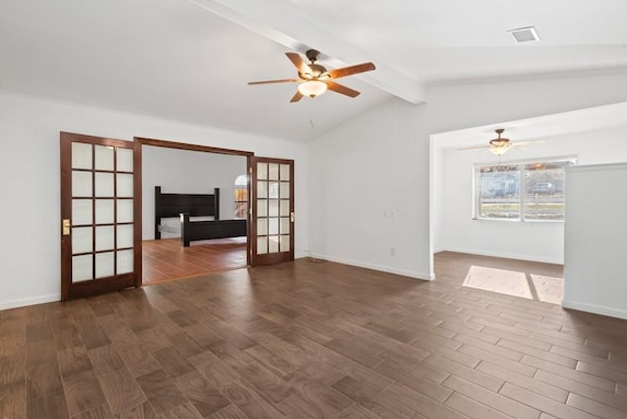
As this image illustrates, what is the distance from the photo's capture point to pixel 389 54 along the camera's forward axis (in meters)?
3.66

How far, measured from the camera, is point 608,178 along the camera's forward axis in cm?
354

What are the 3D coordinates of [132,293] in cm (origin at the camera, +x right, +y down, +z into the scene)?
(-249, 115, 412)

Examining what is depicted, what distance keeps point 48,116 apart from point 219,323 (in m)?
3.36

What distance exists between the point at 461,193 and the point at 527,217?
4.64 feet

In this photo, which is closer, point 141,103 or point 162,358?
point 162,358

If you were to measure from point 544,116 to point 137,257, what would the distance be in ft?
19.1

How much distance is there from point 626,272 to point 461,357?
2.44m

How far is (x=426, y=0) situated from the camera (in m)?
2.47

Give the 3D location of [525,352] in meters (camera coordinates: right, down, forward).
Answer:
(1.79, 1.21, 2.67)

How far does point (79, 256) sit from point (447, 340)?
4.46 metres

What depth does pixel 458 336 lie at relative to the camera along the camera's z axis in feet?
9.71

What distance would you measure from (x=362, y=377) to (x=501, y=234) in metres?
6.04

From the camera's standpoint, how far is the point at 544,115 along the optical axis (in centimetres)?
386

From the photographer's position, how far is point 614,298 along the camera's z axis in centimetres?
352

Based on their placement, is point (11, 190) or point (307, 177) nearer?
point (11, 190)

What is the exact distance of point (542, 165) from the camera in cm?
643

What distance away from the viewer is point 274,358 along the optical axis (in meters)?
2.50

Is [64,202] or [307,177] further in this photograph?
[307,177]

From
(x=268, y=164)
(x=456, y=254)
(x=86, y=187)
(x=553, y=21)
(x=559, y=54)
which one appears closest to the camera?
(x=553, y=21)

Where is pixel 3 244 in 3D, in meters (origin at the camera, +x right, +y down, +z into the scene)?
(-3.62, 0.41, 3.44)

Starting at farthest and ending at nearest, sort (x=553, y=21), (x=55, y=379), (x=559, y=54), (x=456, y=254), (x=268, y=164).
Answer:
(x=456, y=254) > (x=268, y=164) > (x=559, y=54) > (x=553, y=21) > (x=55, y=379)

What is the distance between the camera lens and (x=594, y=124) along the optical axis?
4958 millimetres
